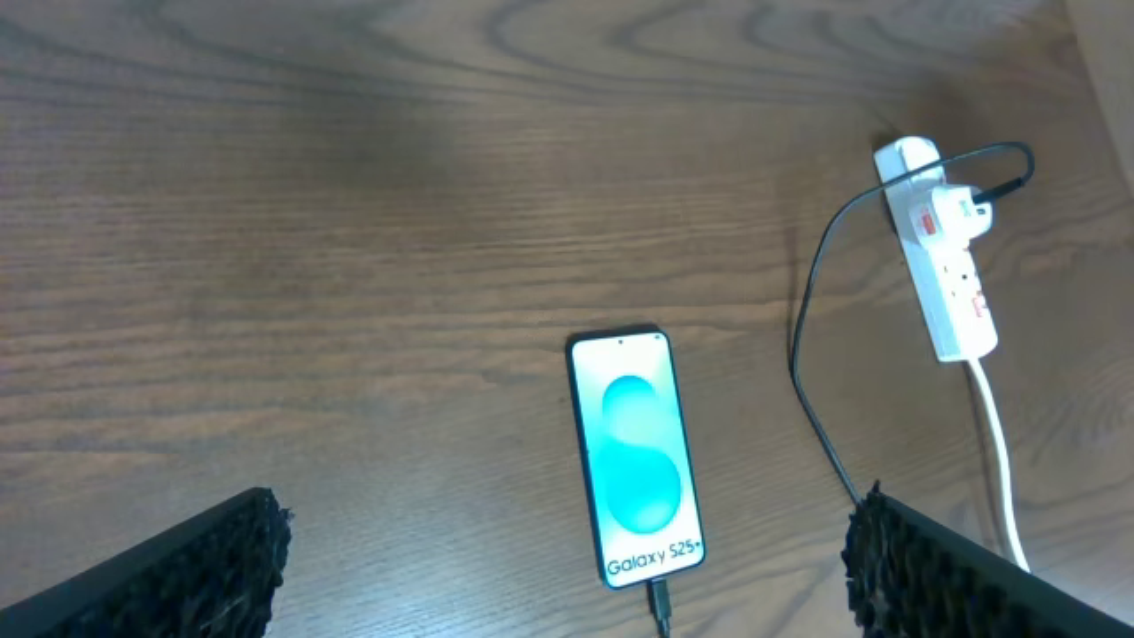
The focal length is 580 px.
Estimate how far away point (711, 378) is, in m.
0.418
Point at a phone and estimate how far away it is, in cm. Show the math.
Location: (621, 360)
Edges: (614, 330), (655, 576)
Apparent span = √((655 − 614)² + (576 − 330)²) = 249 px
Actual span ≈ 15.9 cm
Depth = focal length × actual span / apparent span = 580 × 15.9 / 249 = 37.0 cm
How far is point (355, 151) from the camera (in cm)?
35.1
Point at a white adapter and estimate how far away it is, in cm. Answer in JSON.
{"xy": [939, 218], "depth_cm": 47.4}
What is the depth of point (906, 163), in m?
0.511
